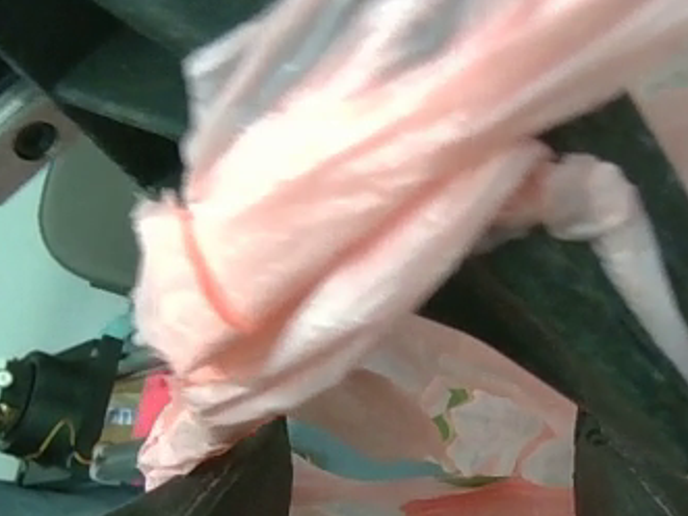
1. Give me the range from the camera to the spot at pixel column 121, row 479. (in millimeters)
868 mm
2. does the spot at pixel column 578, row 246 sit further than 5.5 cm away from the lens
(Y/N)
Y
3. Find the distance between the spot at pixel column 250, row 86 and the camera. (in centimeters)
6.8 cm
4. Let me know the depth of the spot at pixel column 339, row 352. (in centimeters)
7.9 cm
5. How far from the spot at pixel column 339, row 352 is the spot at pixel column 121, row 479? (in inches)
33.1 in
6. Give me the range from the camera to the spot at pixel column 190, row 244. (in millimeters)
77 mm
